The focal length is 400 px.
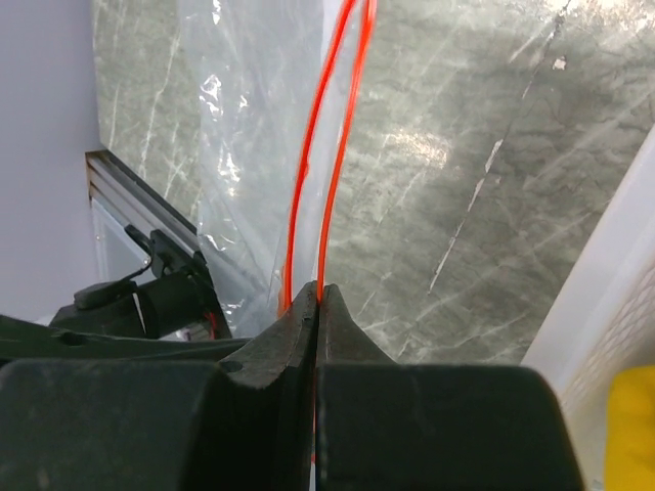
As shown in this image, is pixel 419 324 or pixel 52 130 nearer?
pixel 419 324

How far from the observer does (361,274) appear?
0.30m

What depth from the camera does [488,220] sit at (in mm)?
226

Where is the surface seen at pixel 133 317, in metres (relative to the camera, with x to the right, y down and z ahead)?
(-0.190, 0.070, 0.377)

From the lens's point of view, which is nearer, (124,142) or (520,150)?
(520,150)

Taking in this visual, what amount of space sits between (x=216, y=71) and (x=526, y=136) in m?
0.26

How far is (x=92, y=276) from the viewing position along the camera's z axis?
2.285ft

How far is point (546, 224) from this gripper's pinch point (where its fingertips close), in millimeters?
131

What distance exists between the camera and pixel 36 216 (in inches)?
22.79

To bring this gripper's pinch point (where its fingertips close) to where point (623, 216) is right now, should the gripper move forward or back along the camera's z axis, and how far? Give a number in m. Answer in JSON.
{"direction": "back", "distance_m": 0.054}

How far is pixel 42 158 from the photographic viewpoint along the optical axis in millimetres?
543

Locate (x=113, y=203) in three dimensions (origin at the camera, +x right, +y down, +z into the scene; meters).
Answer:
(-0.319, -0.058, 0.573)

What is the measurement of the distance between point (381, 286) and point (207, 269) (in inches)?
8.84

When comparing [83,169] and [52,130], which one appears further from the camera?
[83,169]

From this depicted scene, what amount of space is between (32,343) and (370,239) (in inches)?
7.90

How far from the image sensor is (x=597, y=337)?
11.2cm

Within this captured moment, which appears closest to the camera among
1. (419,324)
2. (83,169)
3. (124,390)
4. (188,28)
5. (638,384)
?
(124,390)

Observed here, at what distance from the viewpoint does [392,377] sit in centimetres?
3.3

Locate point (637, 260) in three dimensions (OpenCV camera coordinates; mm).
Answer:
(73, 4, 96)

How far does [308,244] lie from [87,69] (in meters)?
0.43

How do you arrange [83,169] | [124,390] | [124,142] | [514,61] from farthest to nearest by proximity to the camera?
[83,169] → [124,142] → [514,61] → [124,390]

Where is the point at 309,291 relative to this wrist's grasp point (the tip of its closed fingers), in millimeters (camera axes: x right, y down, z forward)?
(-3, -3, -16)

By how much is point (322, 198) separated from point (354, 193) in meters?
0.03

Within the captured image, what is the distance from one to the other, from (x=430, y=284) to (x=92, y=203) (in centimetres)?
57.9

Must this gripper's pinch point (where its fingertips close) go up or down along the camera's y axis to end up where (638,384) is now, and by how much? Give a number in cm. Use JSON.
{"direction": "down", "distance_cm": 4.0}

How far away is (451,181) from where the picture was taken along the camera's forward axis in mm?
234

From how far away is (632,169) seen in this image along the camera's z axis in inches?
3.64
